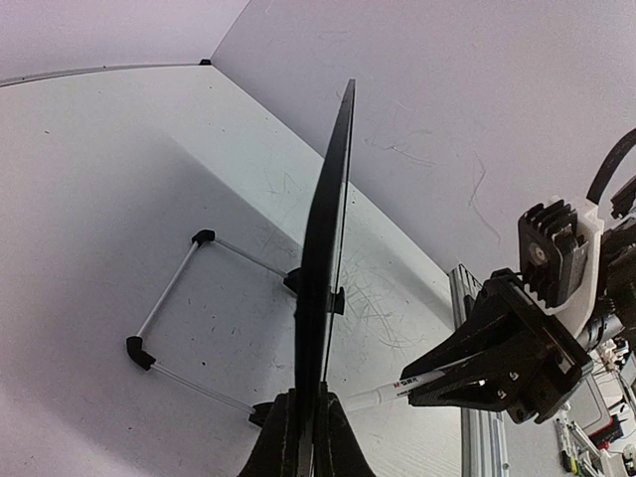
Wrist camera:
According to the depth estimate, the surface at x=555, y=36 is 47 centimeters from the camera.
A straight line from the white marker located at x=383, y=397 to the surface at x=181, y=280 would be 19 centimeters long.
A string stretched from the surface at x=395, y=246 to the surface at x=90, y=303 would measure 52 centimeters.
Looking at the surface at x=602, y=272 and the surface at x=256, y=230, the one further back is the surface at x=256, y=230.
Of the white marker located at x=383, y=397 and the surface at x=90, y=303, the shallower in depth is the white marker located at x=383, y=397.
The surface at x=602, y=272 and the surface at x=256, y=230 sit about 35 centimeters from each other.
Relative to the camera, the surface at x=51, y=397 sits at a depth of 15 centimeters.
